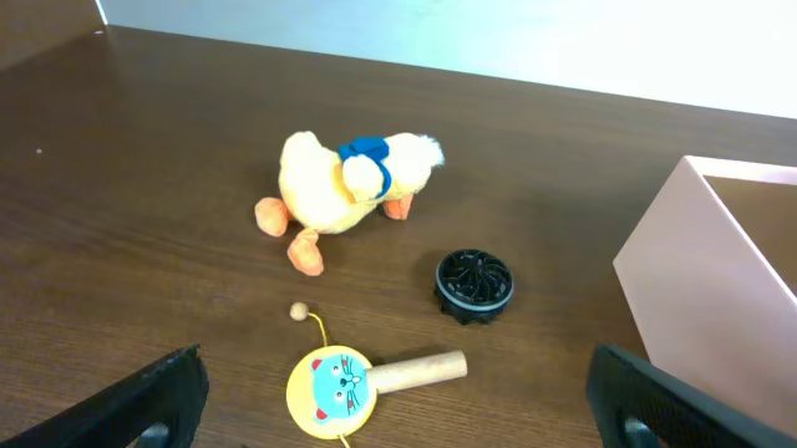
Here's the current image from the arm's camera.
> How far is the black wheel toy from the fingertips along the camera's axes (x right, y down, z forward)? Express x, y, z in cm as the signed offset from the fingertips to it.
(5.0, 0.8, 17.1)
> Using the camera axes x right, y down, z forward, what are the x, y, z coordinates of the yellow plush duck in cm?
(-4.4, -2.8, 28.0)
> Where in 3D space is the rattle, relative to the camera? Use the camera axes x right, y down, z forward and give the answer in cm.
(-3.5, 8.7, 22.1)
